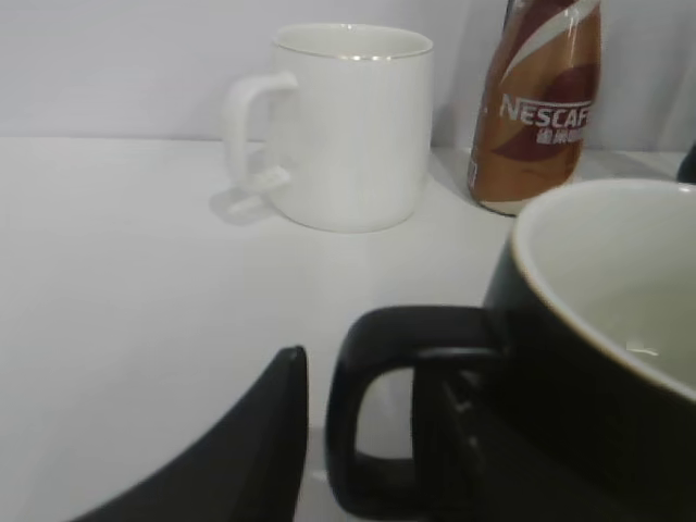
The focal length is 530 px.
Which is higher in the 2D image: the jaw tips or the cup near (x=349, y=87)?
the cup near (x=349, y=87)
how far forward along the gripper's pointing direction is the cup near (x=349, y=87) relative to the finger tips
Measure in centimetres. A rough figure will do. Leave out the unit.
14
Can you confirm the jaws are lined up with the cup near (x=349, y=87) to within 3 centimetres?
no
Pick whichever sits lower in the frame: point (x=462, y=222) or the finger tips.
the finger tips
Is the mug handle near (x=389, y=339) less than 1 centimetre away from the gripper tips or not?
no
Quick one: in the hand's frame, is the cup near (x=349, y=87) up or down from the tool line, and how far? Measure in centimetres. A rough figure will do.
5 up
